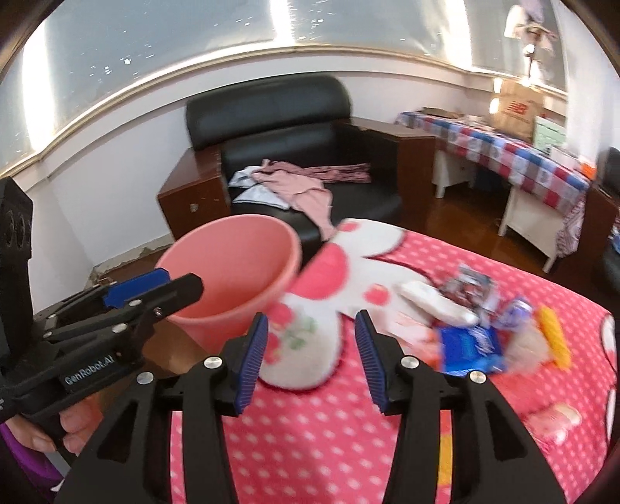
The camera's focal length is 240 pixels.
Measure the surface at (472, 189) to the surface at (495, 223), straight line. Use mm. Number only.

485

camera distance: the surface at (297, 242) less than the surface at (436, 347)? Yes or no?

no

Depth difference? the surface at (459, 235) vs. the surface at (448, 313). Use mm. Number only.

900

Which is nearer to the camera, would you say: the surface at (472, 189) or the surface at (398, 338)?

surface at (398, 338)

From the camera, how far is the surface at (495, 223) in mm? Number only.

1138

